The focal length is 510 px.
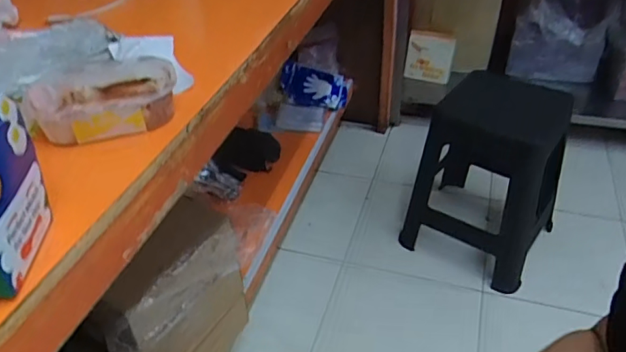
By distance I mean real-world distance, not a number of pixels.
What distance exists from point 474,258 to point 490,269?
0.054 meters

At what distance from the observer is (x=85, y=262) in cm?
43.0

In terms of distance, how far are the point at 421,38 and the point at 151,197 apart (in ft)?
4.930

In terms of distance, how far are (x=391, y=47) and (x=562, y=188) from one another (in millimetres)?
798

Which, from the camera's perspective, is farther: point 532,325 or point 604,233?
point 604,233

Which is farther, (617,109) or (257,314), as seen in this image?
(617,109)

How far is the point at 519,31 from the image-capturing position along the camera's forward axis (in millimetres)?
1730

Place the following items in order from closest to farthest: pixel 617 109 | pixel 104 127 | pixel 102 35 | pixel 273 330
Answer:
pixel 104 127 < pixel 102 35 < pixel 273 330 < pixel 617 109

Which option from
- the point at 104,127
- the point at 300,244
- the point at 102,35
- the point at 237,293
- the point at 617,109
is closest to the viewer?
the point at 104,127

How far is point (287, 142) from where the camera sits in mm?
1656

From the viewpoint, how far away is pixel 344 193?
1.699 meters

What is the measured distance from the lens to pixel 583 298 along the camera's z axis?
1.388 metres

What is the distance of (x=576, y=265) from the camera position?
1.437 metres

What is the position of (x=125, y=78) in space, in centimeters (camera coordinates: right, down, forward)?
(-21.6, -11.2, 59.0)

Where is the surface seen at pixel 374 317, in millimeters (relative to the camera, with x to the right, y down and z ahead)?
(167, 387, 1406)

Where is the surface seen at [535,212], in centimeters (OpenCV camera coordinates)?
(57.2, 9.5, 132.1)

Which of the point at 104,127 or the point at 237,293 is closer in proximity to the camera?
the point at 104,127

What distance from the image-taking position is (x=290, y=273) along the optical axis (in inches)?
56.94

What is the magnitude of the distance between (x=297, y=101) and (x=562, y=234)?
90.5 centimetres

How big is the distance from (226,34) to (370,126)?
0.899m

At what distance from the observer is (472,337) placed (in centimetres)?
138.7

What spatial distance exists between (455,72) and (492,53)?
293 millimetres

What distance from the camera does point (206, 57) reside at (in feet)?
4.534
